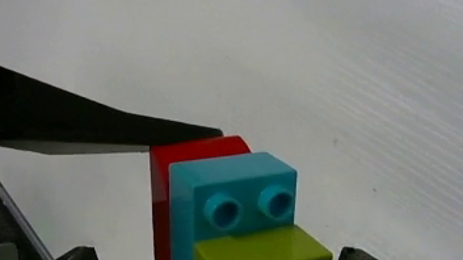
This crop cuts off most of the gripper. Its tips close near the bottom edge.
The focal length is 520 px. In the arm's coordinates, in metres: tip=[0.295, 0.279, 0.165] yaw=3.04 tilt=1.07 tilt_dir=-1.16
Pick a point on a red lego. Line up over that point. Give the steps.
Red lego: at (218, 147)
Going straight down, the gripper lands at: (216, 258)
Offset right in the picture: about -0.010 m
Offset up in the picture: about 0.033 m
Picture right, in the arm's axes = (cos(yaw), sin(yaw)) = (cos(3.04), sin(3.04)) = (-0.995, 0.101)
Picture up, in the arm's axes = (-sin(yaw), cos(yaw)) = (-0.101, -0.995)
Move = offset right * picture right + offset up * picture up = -0.010 * (-0.995, 0.101) + 0.033 * (-0.101, -0.995) = (0.007, -0.034) m
Goal = tip + move = (0.295, 0.279) + (0.007, -0.034) = (0.302, 0.245) m
Length of the move = sqrt(0.007^2 + (-0.034)^2) = 0.035 m
Already lined up (within 0.02 m)? 0.035 >= 0.02, so no
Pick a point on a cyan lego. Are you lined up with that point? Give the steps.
Cyan lego: at (236, 195)
Going straight down, the gripper lands at: (216, 258)
Offset right in the picture: about 0.013 m
Offset up in the picture: about 0.017 m
Picture right, in the arm's axes = (cos(yaw), sin(yaw)) = (cos(3.04), sin(3.04)) = (-0.995, 0.101)
Picture up, in the arm's axes = (-sin(yaw), cos(yaw)) = (-0.101, -0.995)
Move = offset right * picture right + offset up * picture up = 0.013 * (-0.995, 0.101) + 0.017 * (-0.101, -0.995) = (-0.015, -0.016) m
Goal = tip + move = (0.295, 0.279) + (-0.015, -0.016) = (0.280, 0.263) m
Length of the move = sqrt((-0.015)^2 + (-0.016)^2) = 0.022 m
Lined up (within 0.02 m)? 0.022 >= 0.02, so no
